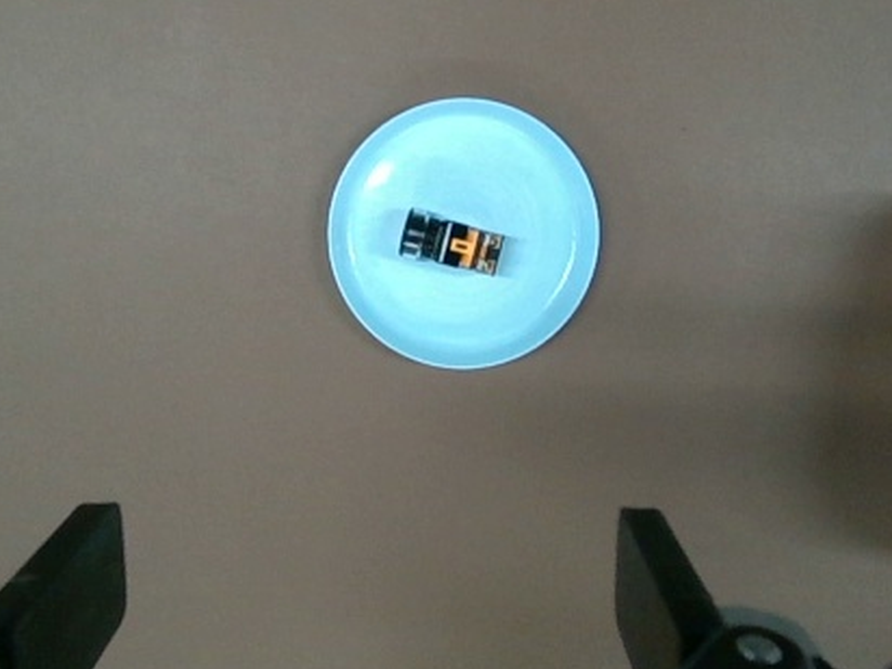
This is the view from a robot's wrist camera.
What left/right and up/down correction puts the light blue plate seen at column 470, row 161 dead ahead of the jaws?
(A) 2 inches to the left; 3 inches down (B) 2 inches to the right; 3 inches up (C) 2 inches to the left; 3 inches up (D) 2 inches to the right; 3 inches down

(B)

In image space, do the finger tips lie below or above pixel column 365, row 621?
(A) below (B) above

(B)

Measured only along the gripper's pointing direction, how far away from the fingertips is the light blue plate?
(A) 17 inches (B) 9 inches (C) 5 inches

(A)

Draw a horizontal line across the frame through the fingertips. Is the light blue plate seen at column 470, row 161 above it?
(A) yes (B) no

(A)

